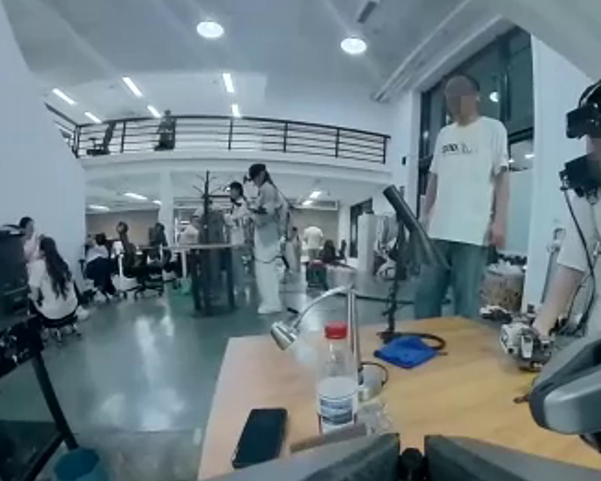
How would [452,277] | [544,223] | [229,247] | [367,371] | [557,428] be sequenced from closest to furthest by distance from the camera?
[557,428] < [367,371] < [452,277] < [544,223] < [229,247]

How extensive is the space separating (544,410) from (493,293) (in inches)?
148.33

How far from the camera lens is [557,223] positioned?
2251 millimetres

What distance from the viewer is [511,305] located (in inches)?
109.57

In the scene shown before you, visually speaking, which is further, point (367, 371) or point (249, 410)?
point (367, 371)

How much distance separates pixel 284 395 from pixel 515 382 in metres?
0.583

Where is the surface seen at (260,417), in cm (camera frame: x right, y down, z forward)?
(-10.0, 33.8, 50.3)

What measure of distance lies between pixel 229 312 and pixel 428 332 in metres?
2.908

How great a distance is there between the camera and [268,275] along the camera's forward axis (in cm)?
327.8

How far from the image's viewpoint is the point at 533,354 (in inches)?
20.89

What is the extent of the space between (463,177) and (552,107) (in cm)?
255.0

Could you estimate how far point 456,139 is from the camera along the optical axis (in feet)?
4.792

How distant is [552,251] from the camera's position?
230.1 centimetres

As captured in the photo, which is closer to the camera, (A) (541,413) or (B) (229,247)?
(A) (541,413)

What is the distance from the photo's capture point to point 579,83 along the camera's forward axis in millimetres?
1999

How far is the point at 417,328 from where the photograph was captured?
100.2 centimetres

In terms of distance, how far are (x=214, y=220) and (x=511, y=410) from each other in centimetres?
412.9

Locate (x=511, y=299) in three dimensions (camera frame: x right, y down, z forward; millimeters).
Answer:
(2644, 674, 2792)

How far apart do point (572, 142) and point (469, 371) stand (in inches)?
128.18

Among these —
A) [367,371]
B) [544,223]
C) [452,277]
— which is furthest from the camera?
[544,223]

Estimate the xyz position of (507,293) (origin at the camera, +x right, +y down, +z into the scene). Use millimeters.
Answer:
(2603, 604, 2833)

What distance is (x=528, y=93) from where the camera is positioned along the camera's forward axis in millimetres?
3125

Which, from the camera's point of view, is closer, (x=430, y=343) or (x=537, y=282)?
(x=430, y=343)
